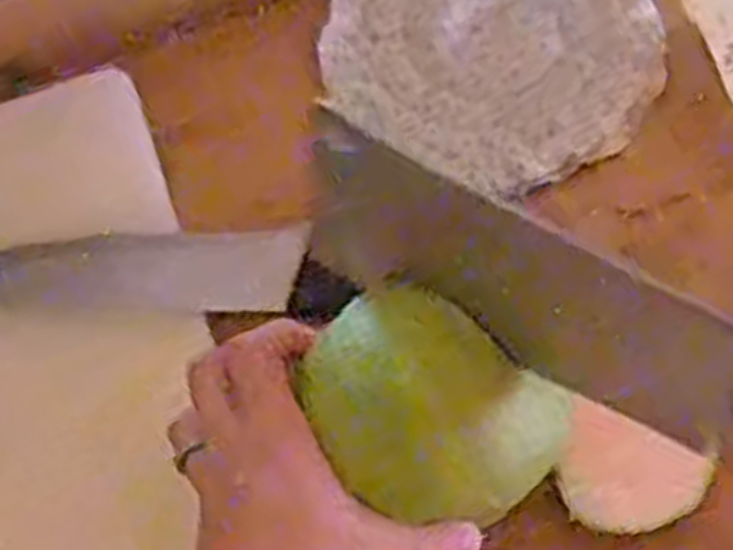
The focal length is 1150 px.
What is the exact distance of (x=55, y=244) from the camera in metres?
0.64

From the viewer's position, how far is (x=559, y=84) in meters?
0.64

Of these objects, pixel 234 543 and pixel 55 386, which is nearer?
pixel 234 543

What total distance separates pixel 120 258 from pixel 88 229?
0.074 ft

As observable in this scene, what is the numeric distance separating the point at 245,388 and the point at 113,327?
215 mm

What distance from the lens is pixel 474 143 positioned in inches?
25.06

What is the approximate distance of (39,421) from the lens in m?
0.65

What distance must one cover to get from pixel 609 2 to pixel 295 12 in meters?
0.18

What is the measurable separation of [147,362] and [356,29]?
217 mm

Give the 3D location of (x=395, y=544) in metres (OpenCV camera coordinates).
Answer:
(0.011, 0.101, 0.431)

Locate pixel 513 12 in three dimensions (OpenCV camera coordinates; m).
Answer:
(0.084, -0.148, 0.652)

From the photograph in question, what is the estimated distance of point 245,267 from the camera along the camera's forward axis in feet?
2.07

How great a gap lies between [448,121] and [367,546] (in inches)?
11.36

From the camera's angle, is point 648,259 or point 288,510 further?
point 648,259

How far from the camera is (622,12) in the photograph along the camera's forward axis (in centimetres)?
64.3

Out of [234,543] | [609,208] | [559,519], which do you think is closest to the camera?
[234,543]

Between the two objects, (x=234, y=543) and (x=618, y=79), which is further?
(x=618, y=79)

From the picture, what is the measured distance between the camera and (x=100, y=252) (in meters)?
0.64

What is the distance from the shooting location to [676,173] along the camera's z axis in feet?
1.96

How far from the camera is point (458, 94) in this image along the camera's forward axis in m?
0.65

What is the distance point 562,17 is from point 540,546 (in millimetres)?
296

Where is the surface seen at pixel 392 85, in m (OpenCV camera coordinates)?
(0.015, -0.105, 0.648)

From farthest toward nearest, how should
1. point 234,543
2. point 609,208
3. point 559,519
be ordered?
1. point 609,208
2. point 559,519
3. point 234,543
